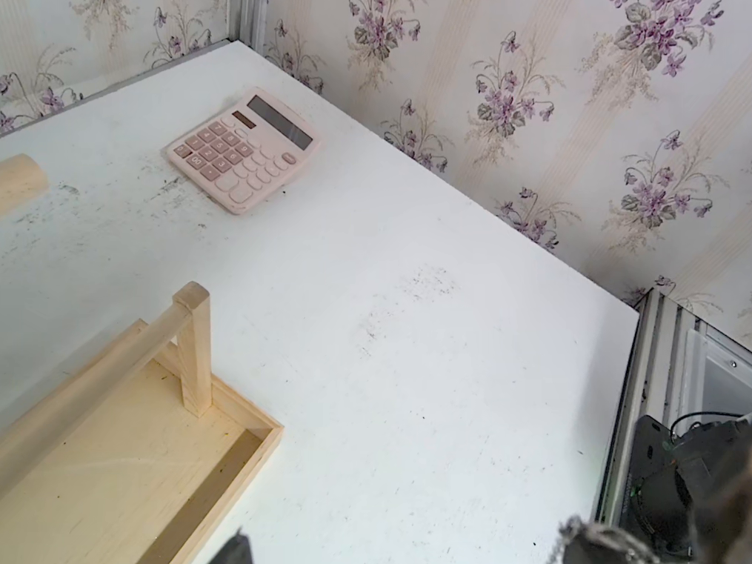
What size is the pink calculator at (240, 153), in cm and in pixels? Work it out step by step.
True size ≈ 14.8 cm
Opposite edges: (197, 184), (296, 115)
Apparent size = sqrt((296 - 197)^2 + (184 - 115)^2) = 121 px
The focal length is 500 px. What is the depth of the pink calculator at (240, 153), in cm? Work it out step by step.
Depth = focal length * true size / apparent size = 500 * 14.8 / 121 = 61.2 cm
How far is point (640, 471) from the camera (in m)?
0.528
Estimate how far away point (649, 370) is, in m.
0.631
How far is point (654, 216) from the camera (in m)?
0.679
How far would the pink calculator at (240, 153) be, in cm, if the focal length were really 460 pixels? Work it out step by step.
Depth = focal length * true size / apparent size = 460 * 14.8 / 121 = 56.3 cm
